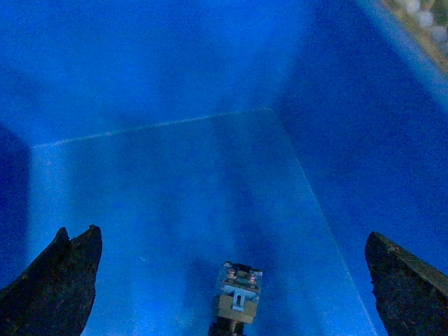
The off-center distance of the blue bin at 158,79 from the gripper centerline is 6 centimetres to the left.
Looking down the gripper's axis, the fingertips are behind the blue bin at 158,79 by 22 centimetres.
